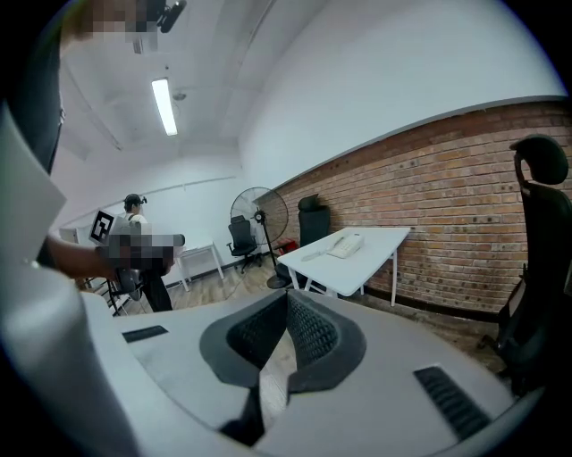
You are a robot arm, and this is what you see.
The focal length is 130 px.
In the real scene, the table at pixel (379, 244) and the telephone at pixel (345, 245) are separated by 8.7 inches, point to point.
Relative to the camera, pixel (322, 248) sits at a depth of 36.0 inches.
From the lens, the table at pixel (379, 244) is about 28.5 inches away.
The image puts the telephone at pixel (345, 245) at a depth of 29.2 inches.
Pixel (197, 225) sits 108.2 inches from the camera.
